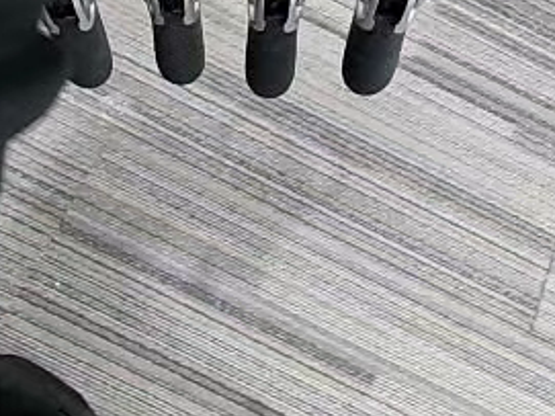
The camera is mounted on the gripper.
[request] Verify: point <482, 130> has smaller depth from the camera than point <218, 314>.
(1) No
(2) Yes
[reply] 1
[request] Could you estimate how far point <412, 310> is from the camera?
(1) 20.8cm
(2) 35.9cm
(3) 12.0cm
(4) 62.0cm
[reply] 4
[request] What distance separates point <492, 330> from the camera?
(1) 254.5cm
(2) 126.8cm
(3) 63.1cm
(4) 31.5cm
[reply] 3
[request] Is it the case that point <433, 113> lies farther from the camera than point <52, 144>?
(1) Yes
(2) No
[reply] 1
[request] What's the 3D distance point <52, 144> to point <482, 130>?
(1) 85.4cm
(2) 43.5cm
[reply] 2
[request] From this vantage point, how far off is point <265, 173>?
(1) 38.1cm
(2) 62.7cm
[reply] 2
